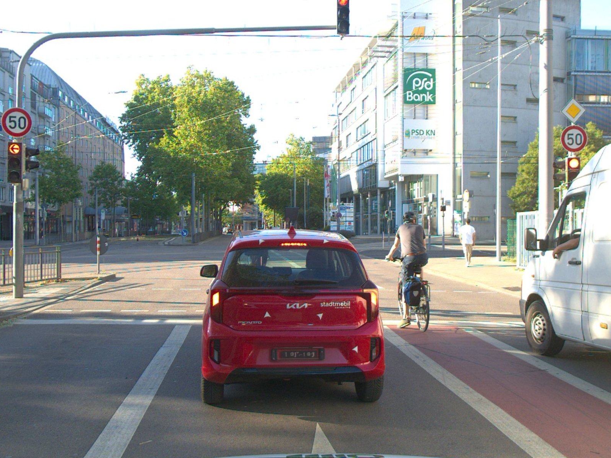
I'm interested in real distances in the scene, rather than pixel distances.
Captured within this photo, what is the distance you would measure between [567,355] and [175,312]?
257 inches

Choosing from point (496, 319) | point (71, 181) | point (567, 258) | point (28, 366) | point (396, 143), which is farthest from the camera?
point (396, 143)

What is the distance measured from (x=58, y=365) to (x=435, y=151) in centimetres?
6343

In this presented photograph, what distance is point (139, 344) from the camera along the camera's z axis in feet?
26.9

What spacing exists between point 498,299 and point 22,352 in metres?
10.2

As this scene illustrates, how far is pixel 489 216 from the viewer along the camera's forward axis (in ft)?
206

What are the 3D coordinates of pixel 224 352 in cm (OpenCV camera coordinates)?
(-66, 97, 507)

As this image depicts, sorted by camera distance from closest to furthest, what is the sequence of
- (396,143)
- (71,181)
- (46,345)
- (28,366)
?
(28,366), (46,345), (71,181), (396,143)

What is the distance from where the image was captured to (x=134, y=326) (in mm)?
9428

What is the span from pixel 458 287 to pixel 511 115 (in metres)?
51.2

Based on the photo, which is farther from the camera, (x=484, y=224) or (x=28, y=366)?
(x=484, y=224)

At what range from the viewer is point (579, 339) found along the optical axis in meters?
7.16

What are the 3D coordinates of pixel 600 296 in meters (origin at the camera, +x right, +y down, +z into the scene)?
(3.14, 0.68, 6.57)

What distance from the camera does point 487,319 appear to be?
10.8m

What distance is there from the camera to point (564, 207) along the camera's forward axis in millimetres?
7623

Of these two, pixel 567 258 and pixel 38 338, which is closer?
pixel 567 258

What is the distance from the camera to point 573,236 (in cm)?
768

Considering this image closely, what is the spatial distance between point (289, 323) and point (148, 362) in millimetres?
2659

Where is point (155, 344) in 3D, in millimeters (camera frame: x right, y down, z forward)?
(-1975, 1450, 8117)

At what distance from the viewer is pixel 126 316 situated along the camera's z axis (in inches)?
413

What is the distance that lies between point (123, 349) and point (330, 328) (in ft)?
12.3

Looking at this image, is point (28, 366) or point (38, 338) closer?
point (28, 366)

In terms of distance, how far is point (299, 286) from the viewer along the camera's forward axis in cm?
509
